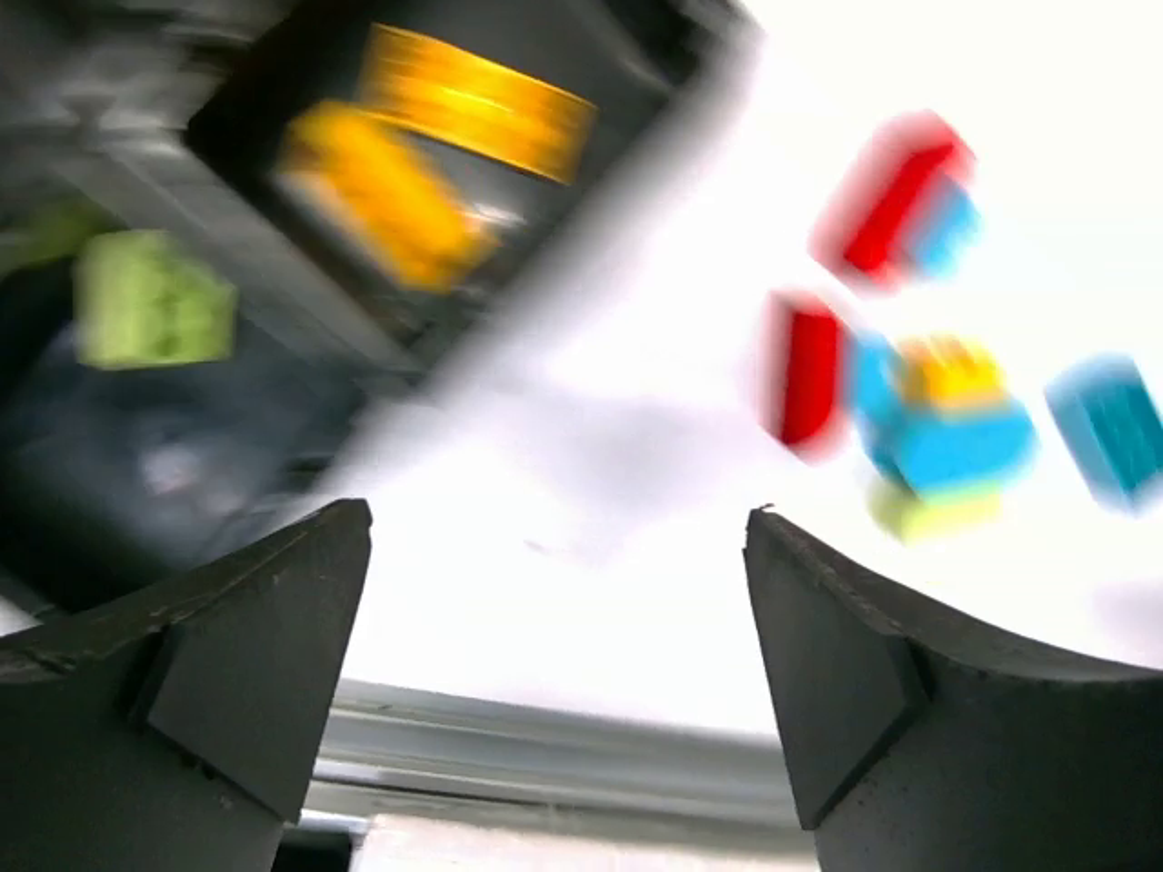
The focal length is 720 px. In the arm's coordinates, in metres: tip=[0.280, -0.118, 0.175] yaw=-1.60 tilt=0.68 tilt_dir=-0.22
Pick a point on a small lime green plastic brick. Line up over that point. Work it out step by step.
Small lime green plastic brick: at (911, 516)
Where the gripper would land: (512, 399)
Gap right in the image ≈ 0.175 m
Gap up in the image ≈ -0.051 m
Image right, in the arm's axes = (cos(yaw), sin(yaw)) = (cos(-1.60), sin(-1.60)) = (-0.029, -1.000)
Image up, in the arm's axes = (-sin(yaw), cos(yaw)) = (1.000, -0.029)
Move = gap right · image right + gap up · image up = 0.175 · (-0.029, -1.000) + (-0.051) · (1.000, -0.029) = (-0.056, -0.174) m
Target = tip + move = (0.280, -0.118) + (-0.056, -0.174) = (0.224, -0.292) m
Distance to move = √((-0.056)² + (-0.174)²) = 0.183 m
Lined up already (within 0.02 m)? 0.183 ≥ 0.02, so no
